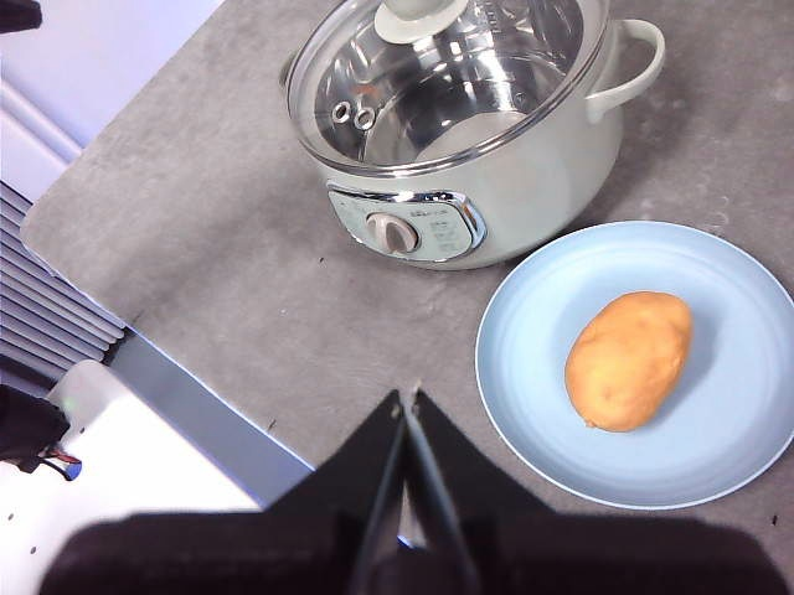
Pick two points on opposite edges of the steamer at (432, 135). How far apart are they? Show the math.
Real size: about 23.4 cm
Edges: (297, 135), (620, 135)
Size in pixels = 620 - 297 = 323 px
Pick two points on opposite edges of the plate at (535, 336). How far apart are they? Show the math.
Real size: about 19.7 cm
Edges: (634, 221), (634, 508)
Size in pixels = 508 - 221 = 287 px
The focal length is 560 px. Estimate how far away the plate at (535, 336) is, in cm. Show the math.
Distance from the camera = focal length * real size / size in pixels = 560 * 19.7 / 287 = 38.4 cm
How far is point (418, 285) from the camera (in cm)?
47.2
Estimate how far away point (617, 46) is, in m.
0.361
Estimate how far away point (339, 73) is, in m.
0.453
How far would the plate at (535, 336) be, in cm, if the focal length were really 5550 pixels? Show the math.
Distance from the camera = focal length * real size / size in pixels = 5550 * 19.7 / 287 = 381.0 cm
